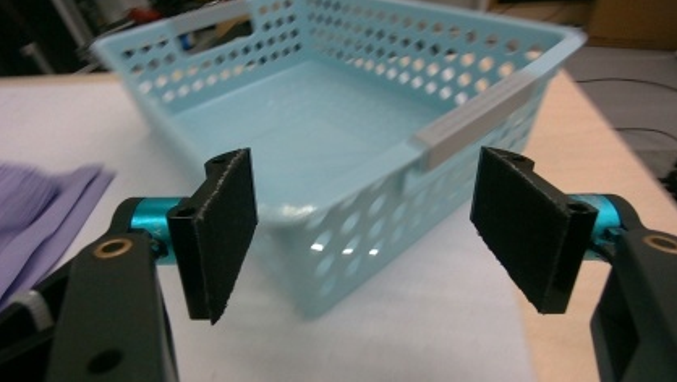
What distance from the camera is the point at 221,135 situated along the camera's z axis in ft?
1.039

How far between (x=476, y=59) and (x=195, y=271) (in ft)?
0.878

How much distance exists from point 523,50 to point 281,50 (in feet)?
0.832

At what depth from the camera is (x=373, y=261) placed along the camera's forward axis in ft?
0.578

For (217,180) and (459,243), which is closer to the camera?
(217,180)

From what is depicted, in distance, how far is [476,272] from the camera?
17.9cm

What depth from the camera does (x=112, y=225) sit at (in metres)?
0.080

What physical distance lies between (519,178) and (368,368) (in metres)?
0.106

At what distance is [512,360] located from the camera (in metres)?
0.145

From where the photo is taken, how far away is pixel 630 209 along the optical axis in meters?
0.081

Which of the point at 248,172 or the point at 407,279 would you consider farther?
the point at 407,279

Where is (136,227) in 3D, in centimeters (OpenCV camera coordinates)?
(-4.6, 0.8, 8.0)

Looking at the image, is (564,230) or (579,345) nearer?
(564,230)

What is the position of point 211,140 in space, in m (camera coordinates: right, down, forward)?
(-0.113, -0.045, 0.312)

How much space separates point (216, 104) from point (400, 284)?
0.909 feet

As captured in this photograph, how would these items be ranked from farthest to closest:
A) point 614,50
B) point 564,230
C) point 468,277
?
point 614,50 → point 468,277 → point 564,230

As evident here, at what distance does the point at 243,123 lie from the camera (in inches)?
12.89

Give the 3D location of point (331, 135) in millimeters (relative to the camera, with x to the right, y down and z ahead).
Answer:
(-6, -47, 297)

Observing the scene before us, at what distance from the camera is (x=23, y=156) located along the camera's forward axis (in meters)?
0.322

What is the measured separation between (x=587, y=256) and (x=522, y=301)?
9.5cm

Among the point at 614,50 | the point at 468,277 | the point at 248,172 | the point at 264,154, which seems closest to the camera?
the point at 248,172

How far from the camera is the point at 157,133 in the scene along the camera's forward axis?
326 mm

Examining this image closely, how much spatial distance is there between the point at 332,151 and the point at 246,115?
0.109 metres
